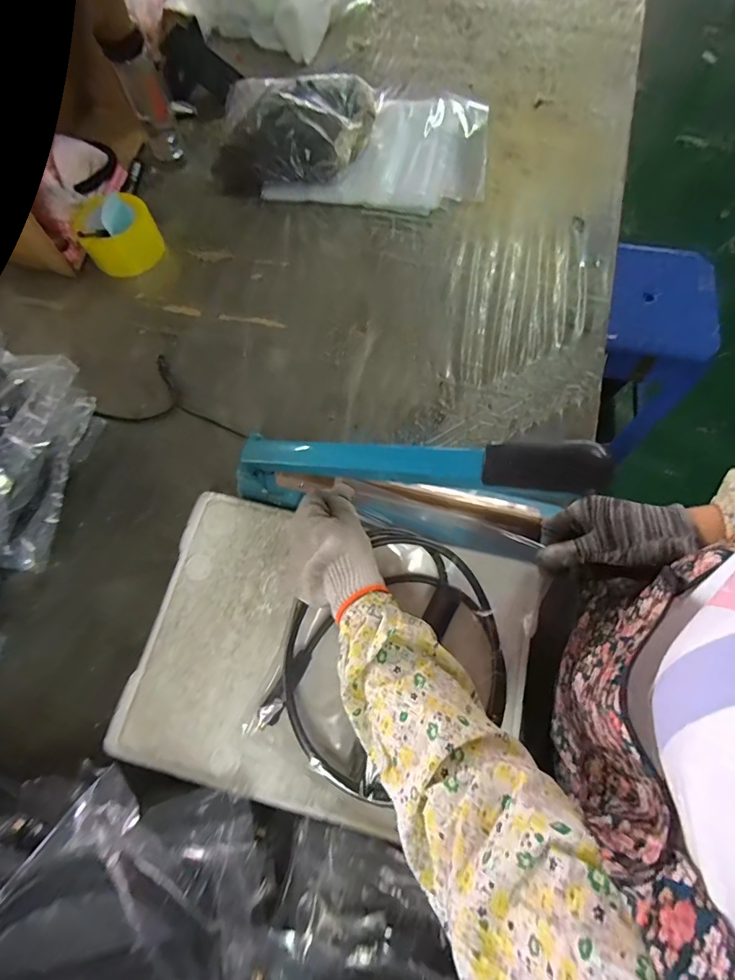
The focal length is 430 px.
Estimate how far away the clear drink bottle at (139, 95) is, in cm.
73.0
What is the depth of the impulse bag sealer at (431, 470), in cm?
46.4
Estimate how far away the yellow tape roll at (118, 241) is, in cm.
70.4
